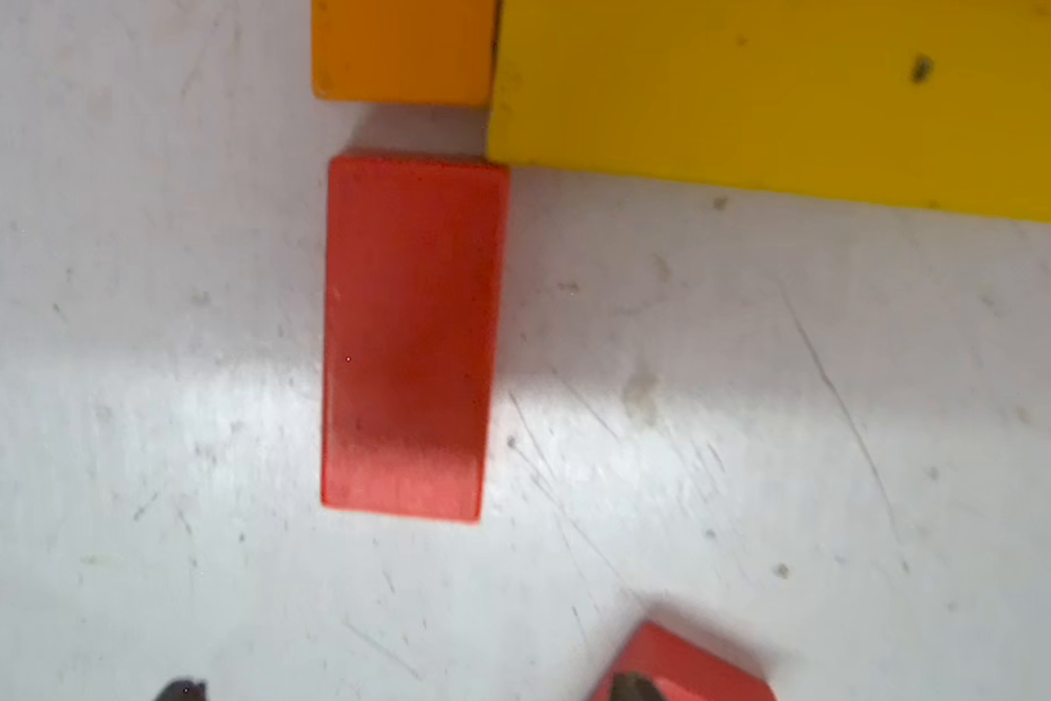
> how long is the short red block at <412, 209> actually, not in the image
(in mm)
59 millimeters
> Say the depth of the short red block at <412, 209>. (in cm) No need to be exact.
12 centimeters
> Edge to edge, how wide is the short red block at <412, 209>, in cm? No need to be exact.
3 centimeters
